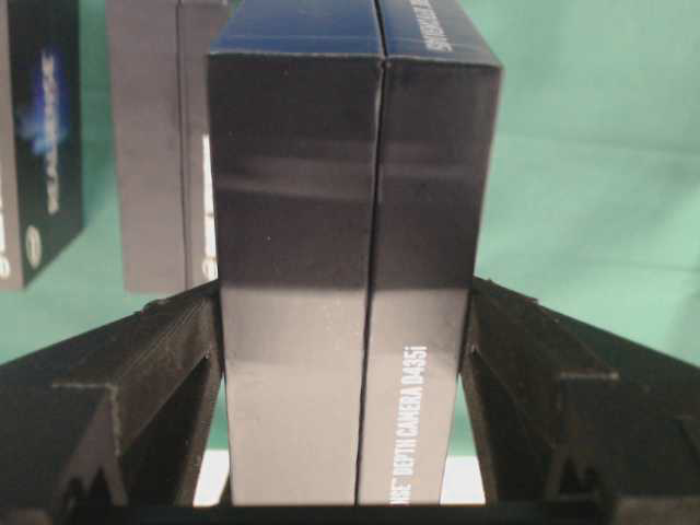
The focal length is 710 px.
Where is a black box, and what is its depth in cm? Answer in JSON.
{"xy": [441, 70], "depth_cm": 11.9}
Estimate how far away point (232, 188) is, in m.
0.130
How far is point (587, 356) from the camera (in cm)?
10.4
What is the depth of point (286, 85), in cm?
11.9
